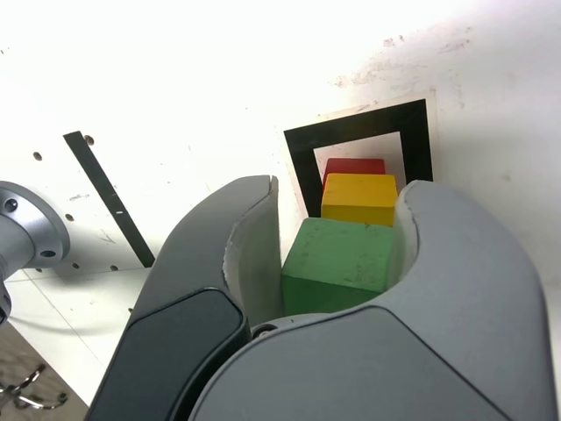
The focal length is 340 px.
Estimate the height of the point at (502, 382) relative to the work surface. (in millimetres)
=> 205 millimetres
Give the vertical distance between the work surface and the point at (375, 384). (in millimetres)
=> 208 millimetres
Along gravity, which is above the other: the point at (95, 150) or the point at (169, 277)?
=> The point at (169, 277)
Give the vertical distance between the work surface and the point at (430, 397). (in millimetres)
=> 209 millimetres
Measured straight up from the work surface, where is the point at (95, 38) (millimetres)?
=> 0 millimetres
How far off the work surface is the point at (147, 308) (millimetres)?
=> 196 millimetres
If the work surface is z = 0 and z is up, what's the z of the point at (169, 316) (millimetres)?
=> 198 millimetres
